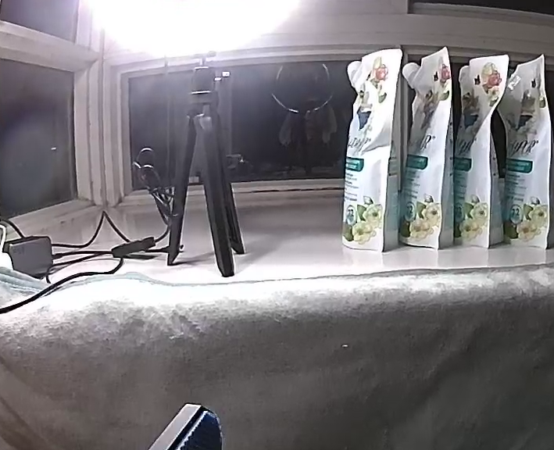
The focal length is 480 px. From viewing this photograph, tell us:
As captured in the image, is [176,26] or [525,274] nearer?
[525,274]

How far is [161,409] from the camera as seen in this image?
37.5 centimetres

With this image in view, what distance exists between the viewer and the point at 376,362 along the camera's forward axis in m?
0.359

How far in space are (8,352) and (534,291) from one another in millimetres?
471

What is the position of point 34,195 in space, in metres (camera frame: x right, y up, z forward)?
(-0.560, 0.077, 0.996)

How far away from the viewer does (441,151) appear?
1.623 feet

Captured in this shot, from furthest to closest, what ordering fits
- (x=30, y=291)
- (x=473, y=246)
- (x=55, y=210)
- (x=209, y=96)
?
(x=55, y=210), (x=473, y=246), (x=209, y=96), (x=30, y=291)

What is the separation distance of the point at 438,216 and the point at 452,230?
3.3cm

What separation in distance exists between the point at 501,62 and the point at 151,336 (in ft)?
1.457

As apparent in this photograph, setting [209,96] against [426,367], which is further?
[209,96]

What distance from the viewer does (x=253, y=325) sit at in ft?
1.202

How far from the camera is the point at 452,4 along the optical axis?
103.5cm

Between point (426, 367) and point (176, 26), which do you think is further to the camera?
point (176, 26)

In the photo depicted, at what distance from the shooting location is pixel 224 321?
370 millimetres

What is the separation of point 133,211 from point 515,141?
0.833 m

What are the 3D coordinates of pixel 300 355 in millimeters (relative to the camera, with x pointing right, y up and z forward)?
(16, -100, 363)

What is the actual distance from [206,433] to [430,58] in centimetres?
51.4

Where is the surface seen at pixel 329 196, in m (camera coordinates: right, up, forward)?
(0.120, 0.066, 1.107)

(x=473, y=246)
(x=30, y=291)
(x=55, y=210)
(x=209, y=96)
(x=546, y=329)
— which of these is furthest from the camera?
(x=55, y=210)

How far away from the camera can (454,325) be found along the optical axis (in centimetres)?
35.0

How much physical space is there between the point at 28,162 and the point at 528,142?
0.980 meters

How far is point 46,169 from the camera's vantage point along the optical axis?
1.045 metres

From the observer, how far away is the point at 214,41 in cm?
45.7
